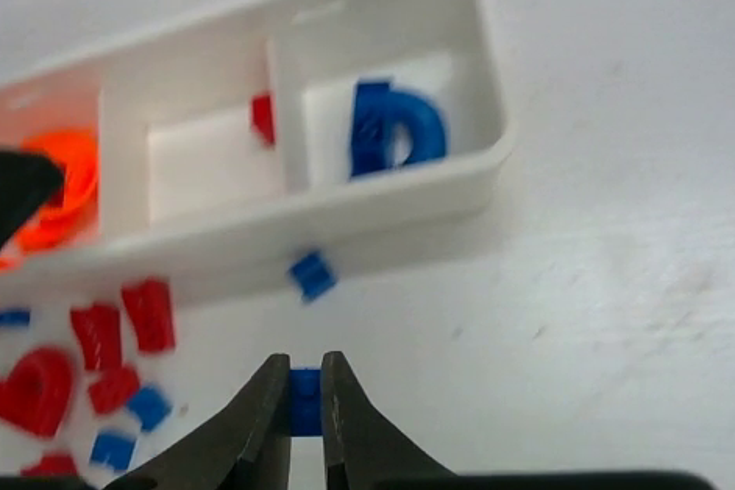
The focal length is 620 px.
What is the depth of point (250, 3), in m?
0.247
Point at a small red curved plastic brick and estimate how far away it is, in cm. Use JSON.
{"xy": [147, 298], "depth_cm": 28.6}
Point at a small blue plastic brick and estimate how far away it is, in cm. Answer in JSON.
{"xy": [311, 273], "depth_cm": 27.4}
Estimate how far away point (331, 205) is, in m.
0.219
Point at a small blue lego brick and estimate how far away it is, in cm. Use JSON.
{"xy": [147, 403], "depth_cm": 28.3}
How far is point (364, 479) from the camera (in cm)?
7.5
